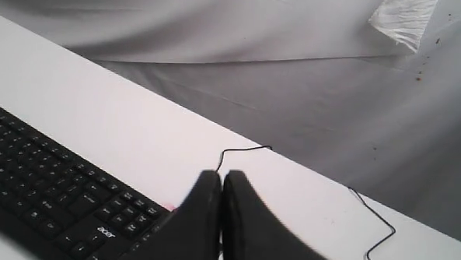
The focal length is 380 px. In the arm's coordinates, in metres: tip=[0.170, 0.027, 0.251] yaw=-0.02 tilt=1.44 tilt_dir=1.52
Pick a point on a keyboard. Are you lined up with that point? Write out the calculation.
Keyboard: at (76, 217)
Spot straight below the gripper: below the picture
Gap right in the picture ≈ -0.090 m
Gap up in the picture ≈ 0.237 m
Picture right, in the arm's axes = (cos(yaw), sin(yaw)) = (cos(-0.02), sin(-0.02)) = (1.000, -0.020)
Picture up, in the arm's axes = (-sin(yaw), cos(yaw)) = (0.020, 1.000)
Move = gap right × picture right + gap up × picture up = -0.090 × (1.000, -0.020) + 0.237 × (0.020, 1.000) = (-0.085, 0.239) m
New position = tip + move = (0.170, 0.027) + (-0.085, 0.239) = (0.085, 0.266) m
Length of the move = √((-0.085)² + 0.239²) = 0.254 m
Lined up (within 0.02 m)? 0.254 ≥ 0.02, so no
